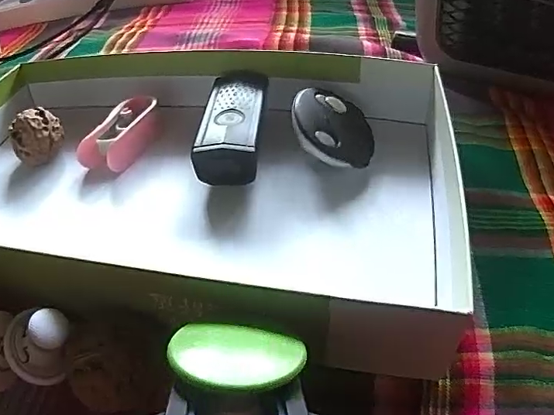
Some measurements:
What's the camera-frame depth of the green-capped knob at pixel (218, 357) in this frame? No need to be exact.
The depth is 11cm.
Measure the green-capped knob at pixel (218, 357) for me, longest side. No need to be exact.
It measures roughly 3cm.
